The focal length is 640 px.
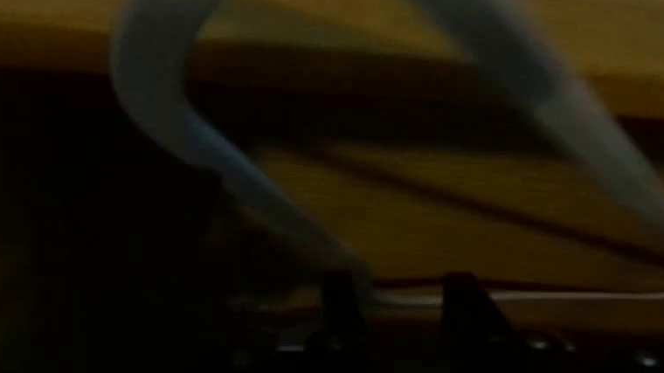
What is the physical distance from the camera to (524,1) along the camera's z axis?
143mm

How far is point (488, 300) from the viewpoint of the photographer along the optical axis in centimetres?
15.0

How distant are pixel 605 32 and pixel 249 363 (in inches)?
3.93

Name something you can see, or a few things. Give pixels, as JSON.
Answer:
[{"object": "hanger", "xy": [159, 69]}]

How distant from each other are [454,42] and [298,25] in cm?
2.9

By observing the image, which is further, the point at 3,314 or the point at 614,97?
the point at 3,314

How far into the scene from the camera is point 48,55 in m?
0.12

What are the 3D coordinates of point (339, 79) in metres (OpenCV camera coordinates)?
(0.001, -0.020, 0.126)

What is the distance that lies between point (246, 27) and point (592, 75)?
0.07 m

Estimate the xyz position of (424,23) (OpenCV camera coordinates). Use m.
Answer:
(0.017, -0.031, 0.126)

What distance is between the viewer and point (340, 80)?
12.6 cm

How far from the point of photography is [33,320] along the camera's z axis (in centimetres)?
25.8

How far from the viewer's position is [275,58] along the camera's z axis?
12.3 cm

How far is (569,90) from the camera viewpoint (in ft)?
0.44

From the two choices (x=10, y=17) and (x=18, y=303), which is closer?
(x=10, y=17)

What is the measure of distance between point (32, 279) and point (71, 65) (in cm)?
16.2

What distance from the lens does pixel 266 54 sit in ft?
0.40
